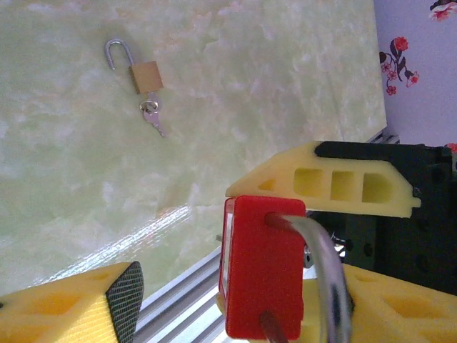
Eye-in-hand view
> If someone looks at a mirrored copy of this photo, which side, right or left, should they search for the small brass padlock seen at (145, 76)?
right
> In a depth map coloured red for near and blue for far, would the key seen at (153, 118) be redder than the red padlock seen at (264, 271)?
no
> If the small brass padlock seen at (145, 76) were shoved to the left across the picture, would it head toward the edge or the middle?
the edge
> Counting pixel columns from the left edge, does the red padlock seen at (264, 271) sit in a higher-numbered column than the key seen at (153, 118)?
yes
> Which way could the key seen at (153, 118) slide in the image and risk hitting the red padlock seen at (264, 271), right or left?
right
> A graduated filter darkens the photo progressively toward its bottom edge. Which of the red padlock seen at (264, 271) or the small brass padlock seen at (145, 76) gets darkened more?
the red padlock
